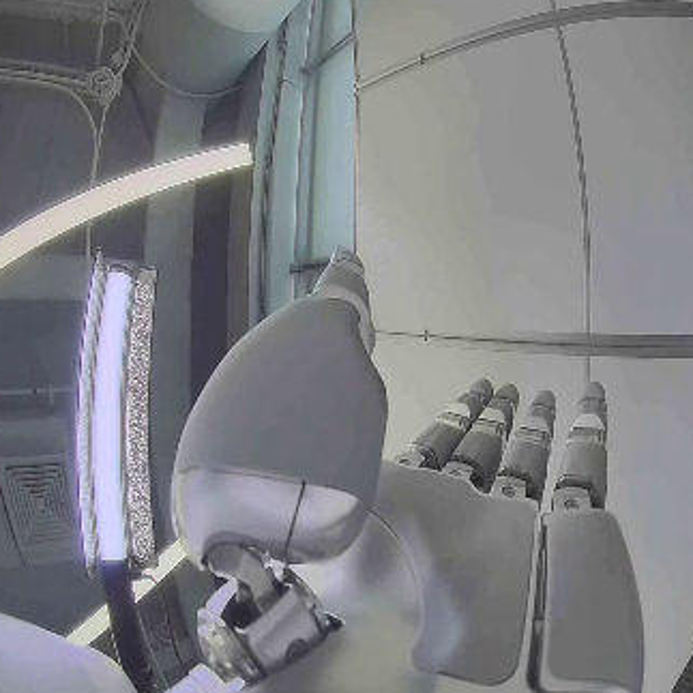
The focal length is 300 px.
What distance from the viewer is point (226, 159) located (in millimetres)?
1495

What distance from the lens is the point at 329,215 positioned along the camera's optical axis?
162.4 centimetres

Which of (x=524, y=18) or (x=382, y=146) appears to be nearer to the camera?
(x=524, y=18)

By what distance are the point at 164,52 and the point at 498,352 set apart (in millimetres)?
2202

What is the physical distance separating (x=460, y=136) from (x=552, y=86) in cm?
37.1

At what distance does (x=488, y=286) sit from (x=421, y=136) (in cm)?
57.0

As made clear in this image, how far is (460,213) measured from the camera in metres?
0.955

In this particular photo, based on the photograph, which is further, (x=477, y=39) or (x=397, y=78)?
(x=397, y=78)

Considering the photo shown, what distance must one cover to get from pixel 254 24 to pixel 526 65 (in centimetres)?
153.0

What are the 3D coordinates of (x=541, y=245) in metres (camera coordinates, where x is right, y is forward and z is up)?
(0.613, 0.759, 0.245)

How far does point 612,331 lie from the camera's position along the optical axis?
624 mm

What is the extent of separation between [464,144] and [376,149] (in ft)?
1.463

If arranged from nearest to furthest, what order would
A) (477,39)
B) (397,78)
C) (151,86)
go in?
(477,39), (397,78), (151,86)

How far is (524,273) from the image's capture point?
2.667 ft

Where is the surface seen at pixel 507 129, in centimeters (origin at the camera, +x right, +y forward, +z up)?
(54.2, 77.6, 58.8)

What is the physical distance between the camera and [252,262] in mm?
1662

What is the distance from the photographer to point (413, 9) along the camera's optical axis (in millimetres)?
934

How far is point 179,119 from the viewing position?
163.2 cm

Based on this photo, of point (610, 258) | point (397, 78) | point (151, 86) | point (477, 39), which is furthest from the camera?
point (151, 86)

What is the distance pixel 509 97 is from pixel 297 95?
1438 mm

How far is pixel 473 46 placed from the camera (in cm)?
79.2

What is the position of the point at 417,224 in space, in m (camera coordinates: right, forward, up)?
(0.280, 1.094, 0.392)

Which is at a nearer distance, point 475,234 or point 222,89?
point 475,234
